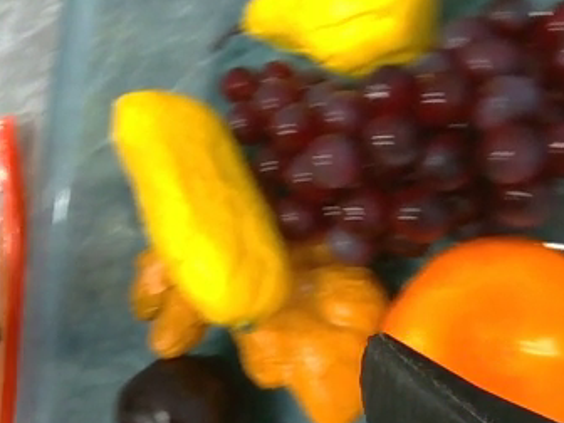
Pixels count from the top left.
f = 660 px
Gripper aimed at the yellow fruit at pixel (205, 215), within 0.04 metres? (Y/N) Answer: N
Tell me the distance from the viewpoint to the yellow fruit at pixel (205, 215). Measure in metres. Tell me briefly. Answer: About 0.264 metres.
